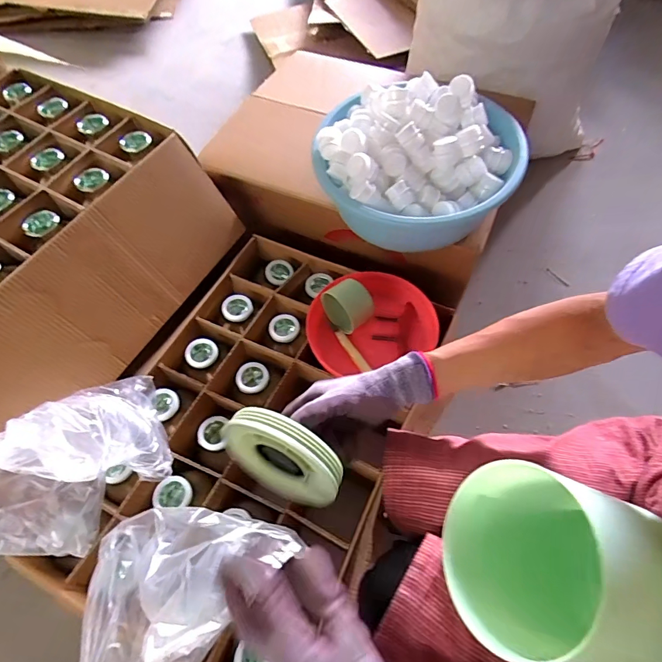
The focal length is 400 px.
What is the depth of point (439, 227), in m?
0.673
